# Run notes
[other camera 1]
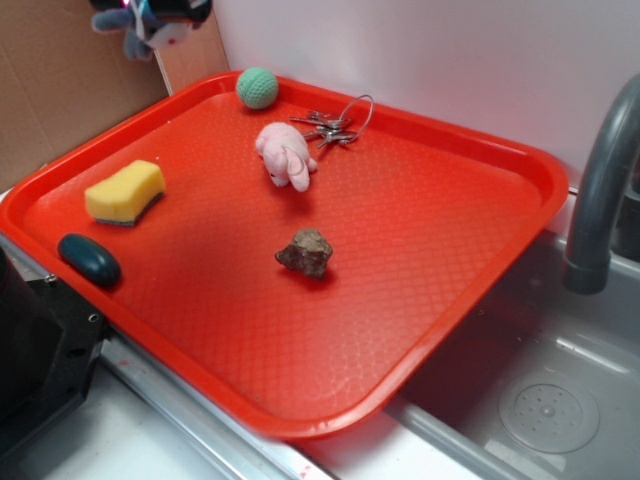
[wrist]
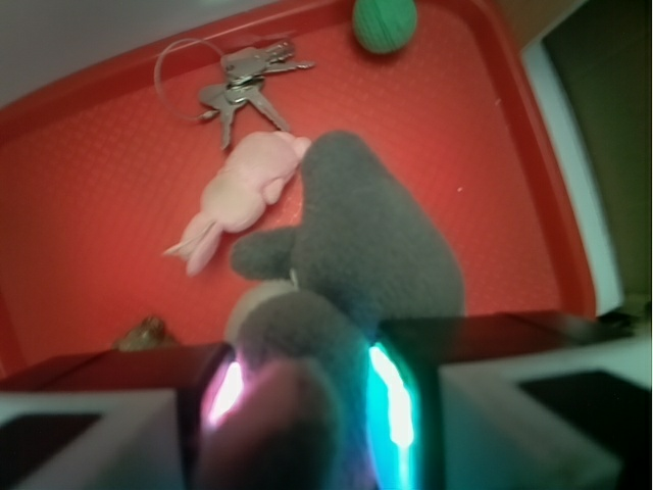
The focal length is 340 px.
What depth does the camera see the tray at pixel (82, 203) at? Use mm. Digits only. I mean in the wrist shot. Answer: 237
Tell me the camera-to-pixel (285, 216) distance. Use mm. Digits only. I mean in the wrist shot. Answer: 233
